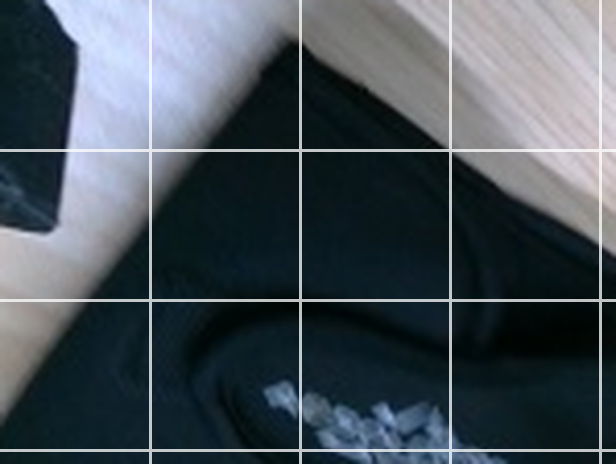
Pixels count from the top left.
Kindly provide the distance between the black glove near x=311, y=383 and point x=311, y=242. About 0.024 metres.
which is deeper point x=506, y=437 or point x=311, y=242 Point x=506, y=437.
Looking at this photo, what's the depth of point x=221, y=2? About 0.134 metres.
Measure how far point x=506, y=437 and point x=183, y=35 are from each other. About 0.083 metres.
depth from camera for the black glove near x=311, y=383 About 0.139 metres.
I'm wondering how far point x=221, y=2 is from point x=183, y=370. About 0.055 metres.
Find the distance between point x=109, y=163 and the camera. About 0.148 metres.
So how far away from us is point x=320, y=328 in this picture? About 0.133 metres.
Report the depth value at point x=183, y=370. About 0.140 metres.
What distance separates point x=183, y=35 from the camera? About 0.137 metres.
